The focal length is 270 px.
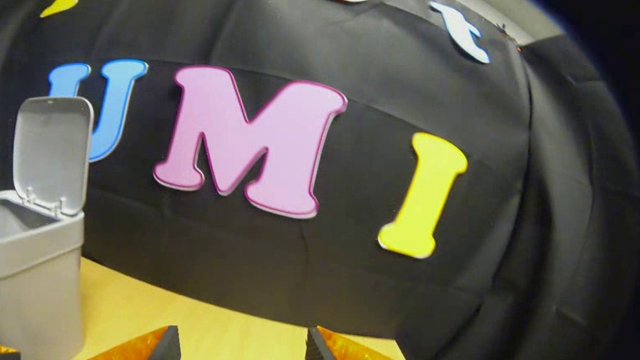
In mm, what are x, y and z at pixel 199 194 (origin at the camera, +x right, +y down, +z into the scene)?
(-243, 28, 498)

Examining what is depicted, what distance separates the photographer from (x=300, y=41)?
532mm

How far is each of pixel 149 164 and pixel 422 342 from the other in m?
0.936

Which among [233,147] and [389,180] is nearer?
[233,147]

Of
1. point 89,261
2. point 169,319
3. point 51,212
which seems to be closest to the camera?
point 51,212

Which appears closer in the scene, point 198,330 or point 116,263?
point 198,330

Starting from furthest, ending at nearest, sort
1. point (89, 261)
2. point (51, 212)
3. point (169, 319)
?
point (89, 261) → point (169, 319) → point (51, 212)

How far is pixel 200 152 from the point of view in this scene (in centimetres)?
48.9

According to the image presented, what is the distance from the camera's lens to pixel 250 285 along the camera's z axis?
54.9 centimetres

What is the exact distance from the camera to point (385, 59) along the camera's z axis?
56.8cm

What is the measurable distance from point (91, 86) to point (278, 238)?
0.626m

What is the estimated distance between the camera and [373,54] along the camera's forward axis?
1.847 ft

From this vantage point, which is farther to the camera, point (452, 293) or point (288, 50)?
point (452, 293)

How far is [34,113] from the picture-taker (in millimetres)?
211

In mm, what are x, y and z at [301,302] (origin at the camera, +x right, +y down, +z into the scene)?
(-30, 326, 570)

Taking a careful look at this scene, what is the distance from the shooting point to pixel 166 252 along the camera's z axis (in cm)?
51.3

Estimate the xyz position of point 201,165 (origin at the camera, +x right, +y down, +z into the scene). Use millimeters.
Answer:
(-231, -38, 491)

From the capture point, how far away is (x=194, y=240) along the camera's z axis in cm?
51.3

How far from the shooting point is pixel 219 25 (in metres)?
0.500

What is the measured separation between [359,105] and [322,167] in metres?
0.174

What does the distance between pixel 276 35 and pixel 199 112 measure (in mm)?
273

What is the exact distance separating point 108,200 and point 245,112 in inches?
15.53

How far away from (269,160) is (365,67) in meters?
0.333
